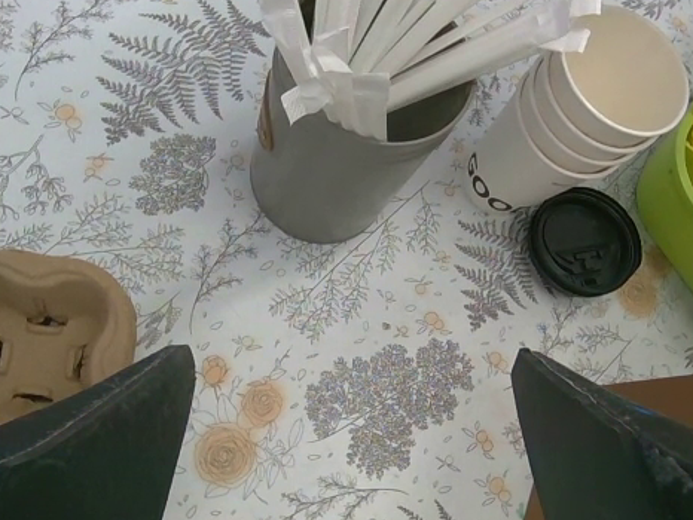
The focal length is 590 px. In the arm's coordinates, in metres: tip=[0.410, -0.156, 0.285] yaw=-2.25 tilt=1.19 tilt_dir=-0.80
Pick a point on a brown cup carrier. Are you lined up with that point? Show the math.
Brown cup carrier: pixel (15, 330)
Going straight down, the gripper lands at: (247, 426)
Offset right in the image ≈ -0.139 m
Offset up in the image ≈ 0.048 m
Image right, in the arm's axes = (cos(yaw), sin(yaw)) = (cos(-2.25), sin(-2.25)) = (-0.628, -0.778)
Image up, in the arm's axes = (-sin(yaw), cos(yaw)) = (0.778, -0.628)
Move = offset right · image right + offset up · image up = -0.139 · (-0.628, -0.778) + 0.048 · (0.778, -0.628) = (0.125, 0.078) m
New position = tip + move = (0.410, -0.156) + (0.125, 0.078) = (0.535, -0.078) m
Length of the move = √(0.125² + 0.078²) = 0.147 m
Lined up (within 0.02 m)? 0.147 ≥ 0.02, so no
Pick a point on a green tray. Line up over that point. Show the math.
Green tray: pixel (675, 219)
Going straight down, the gripper lands at: (247, 426)
Offset right in the image ≈ 0.329 m
Offset up in the image ≈ 0.169 m
Image right, in the arm's axes = (cos(yaw), sin(yaw)) = (cos(-2.25), sin(-2.25)) = (-0.628, -0.778)
Image up, in the arm's axes = (-sin(yaw), cos(yaw)) = (0.778, -0.628)
Move = offset right · image right + offset up · image up = 0.329 · (-0.628, -0.778) + 0.169 · (0.778, -0.628) = (-0.075, -0.362) m
New position = tip + move = (0.410, -0.156) + (-0.075, -0.362) = (0.335, -0.518) m
Length of the move = √((-0.075)² + (-0.362)²) = 0.370 m
Lined up before moving (within 0.02 m)? 0.370 ≥ 0.02, so no
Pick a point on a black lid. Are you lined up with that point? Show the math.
Black lid: pixel (583, 235)
Going straight down, the gripper lands at: (247, 426)
Offset right in the image ≈ 0.262 m
Offset up in the image ≈ 0.159 m
Image right, in the arm's axes = (cos(yaw), sin(yaw)) = (cos(-2.25), sin(-2.25)) = (-0.628, -0.778)
Image up, in the arm's axes = (-sin(yaw), cos(yaw)) = (0.778, -0.628)
Move = offset right · image right + offset up · image up = 0.262 · (-0.628, -0.778) + 0.159 · (0.778, -0.628) = (-0.041, -0.304) m
New position = tip + move = (0.410, -0.156) + (-0.041, -0.304) = (0.369, -0.460) m
Length of the move = √((-0.041)² + (-0.304)²) = 0.307 m
Lined up (within 0.02 m)? 0.307 ≥ 0.02, so no
